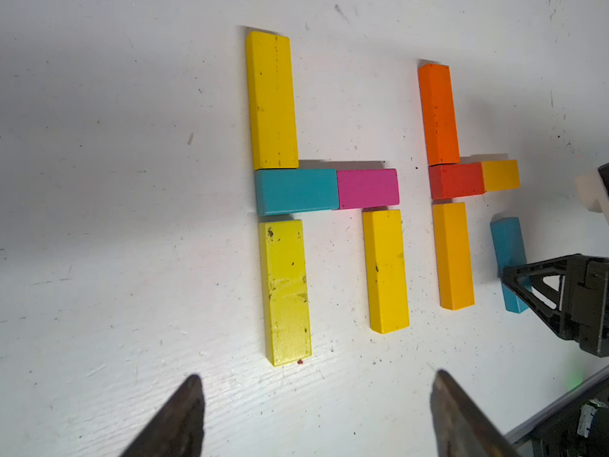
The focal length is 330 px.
With depth held fixed, what translation aligns the gripper with the long orange block at x=434, y=73 in cm? Leave out the unit. Positive means right and down.
Answer: +11.2, -4.4
how far forward along the gripper's axis is the long yellow block at x=381, y=222 relative to the finger tips
Use cm. Leave out the unit.
Answer: 16.6
The long orange block at x=434, y=73: still ahead of the fingertips after they advance 10cm in the direction they face? (Y/N)
Answer: Y
Which direction and how far sideways to align the fingertips with the long yellow block at x=381, y=222 in cm? Leave out the unit. Use signs: + is right.
Answer: +5.3
